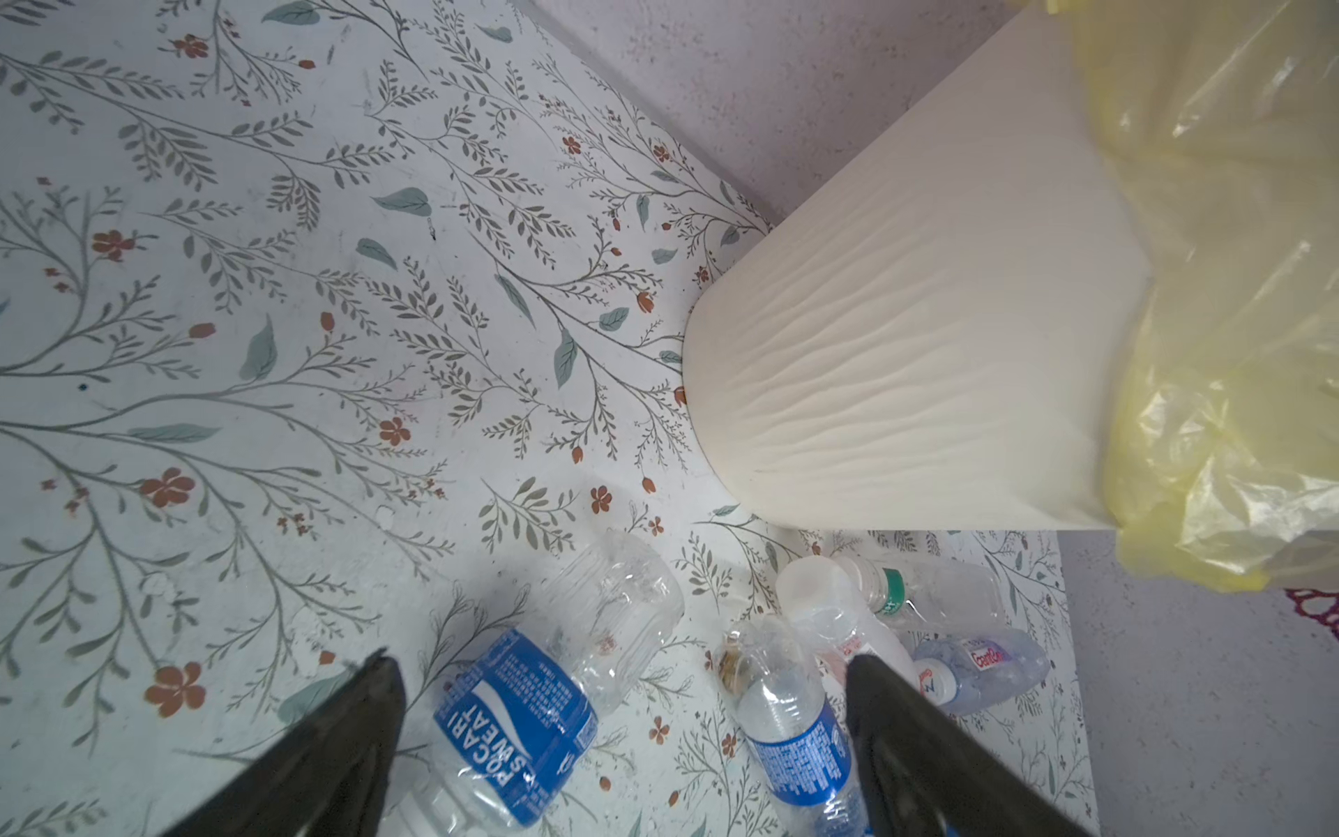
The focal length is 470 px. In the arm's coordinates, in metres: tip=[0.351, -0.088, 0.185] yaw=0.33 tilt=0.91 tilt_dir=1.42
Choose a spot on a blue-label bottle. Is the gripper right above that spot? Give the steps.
Blue-label bottle: at (522, 718)
Spot straight below the gripper: (445, 620)
Gap right in the picture ≈ 0.022 m
Gap up in the picture ≈ -0.033 m
Picture right, in the arm's axes = (cos(yaw), sin(yaw)) = (cos(0.33), sin(0.33)) = (0.946, 0.324)
Picture up, in the arm's axes = (-sin(yaw), cos(yaw)) = (-0.324, 0.946)
Move = gap right × picture right + gap up × picture up = 0.022 × (0.946, 0.324) + (-0.033) × (-0.324, 0.946) = (0.032, -0.024) m
New position = tip + move = (0.351, -0.088) + (0.032, -0.024) = (0.383, -0.112) m
Distance to move = √(0.032² + (-0.024)²) = 0.040 m
Lined up (within 0.02 m)? 0.040 ≥ 0.02, so no
